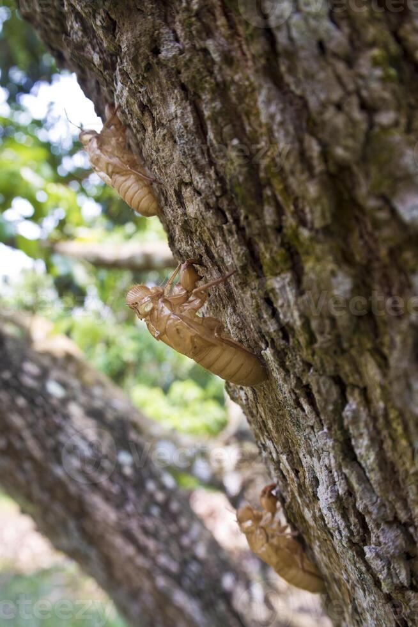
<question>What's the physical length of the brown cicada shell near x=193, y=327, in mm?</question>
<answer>31</answer>
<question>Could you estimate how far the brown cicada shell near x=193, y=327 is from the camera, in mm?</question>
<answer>147</answer>
